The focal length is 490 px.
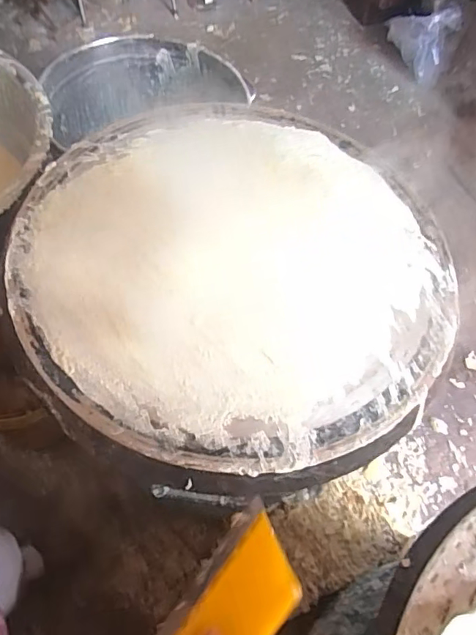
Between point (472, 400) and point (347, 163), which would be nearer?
point (347, 163)

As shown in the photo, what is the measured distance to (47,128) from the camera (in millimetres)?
858

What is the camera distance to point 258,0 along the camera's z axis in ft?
7.95

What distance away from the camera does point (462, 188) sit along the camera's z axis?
1.73m

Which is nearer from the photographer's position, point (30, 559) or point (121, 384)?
point (121, 384)

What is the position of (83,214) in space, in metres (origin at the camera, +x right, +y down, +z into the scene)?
(-0.227, -0.152, 0.714)

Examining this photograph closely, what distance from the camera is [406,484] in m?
1.30

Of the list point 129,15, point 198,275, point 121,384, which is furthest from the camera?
point 129,15

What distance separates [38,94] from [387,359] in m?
0.76

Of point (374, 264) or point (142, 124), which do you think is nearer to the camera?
point (374, 264)

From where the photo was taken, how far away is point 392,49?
216.3cm

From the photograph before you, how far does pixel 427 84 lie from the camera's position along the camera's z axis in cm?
199.8

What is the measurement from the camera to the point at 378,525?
107.2cm

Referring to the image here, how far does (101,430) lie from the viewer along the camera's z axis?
0.57 m

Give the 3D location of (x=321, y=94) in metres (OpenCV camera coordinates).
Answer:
(0.371, -0.997, 2.161)

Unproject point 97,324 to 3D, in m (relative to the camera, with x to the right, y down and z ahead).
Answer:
(-0.178, 0.008, 0.622)

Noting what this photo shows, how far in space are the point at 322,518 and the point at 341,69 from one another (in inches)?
75.68

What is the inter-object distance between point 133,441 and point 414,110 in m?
1.95

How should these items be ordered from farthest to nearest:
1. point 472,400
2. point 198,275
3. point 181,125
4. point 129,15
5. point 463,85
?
point 129,15 → point 463,85 → point 472,400 → point 181,125 → point 198,275

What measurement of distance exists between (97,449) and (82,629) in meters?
0.75

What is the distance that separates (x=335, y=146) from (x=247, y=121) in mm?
158

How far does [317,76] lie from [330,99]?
0.410 feet

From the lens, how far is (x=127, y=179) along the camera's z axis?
756mm
